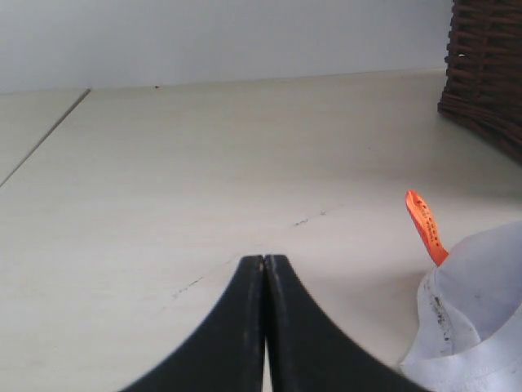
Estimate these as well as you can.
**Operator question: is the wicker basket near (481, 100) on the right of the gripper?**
yes

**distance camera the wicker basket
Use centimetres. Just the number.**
44.3

